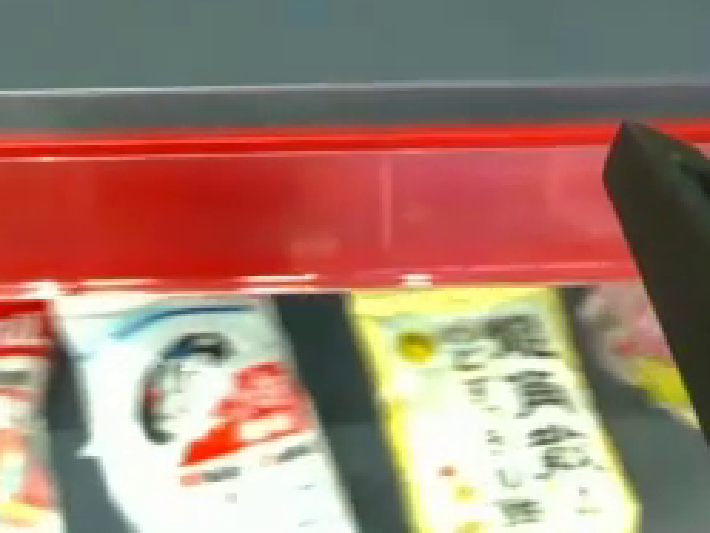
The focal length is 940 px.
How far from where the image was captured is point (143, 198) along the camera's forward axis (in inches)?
6.89

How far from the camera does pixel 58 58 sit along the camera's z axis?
173 millimetres

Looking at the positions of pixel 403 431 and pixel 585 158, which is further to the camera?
pixel 403 431

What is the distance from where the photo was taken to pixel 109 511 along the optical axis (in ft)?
1.51

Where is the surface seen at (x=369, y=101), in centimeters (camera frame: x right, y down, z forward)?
(0.2, -3.1, 17.9)

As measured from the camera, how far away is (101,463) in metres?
0.47

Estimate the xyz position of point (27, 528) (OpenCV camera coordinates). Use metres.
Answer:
(-0.159, 0.128, 0.446)

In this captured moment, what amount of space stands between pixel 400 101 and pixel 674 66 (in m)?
0.05

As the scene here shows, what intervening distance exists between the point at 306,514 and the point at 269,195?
31.2 cm

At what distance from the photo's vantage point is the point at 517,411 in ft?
1.69

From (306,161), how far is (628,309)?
402mm

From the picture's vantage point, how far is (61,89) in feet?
0.55

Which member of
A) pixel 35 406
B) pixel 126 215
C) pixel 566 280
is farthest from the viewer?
pixel 35 406

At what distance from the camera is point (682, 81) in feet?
0.62

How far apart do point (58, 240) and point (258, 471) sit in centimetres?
29.5

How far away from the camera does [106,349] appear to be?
453 millimetres

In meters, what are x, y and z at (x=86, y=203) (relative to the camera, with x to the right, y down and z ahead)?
(-0.051, -0.012, 0.174)

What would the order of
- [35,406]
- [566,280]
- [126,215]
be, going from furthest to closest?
1. [35,406]
2. [566,280]
3. [126,215]

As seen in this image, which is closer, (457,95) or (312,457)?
(457,95)

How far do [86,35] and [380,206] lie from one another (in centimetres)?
6.6

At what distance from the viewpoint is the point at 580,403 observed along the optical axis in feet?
1.73

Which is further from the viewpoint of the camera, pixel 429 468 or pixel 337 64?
pixel 429 468

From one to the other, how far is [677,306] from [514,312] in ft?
1.43
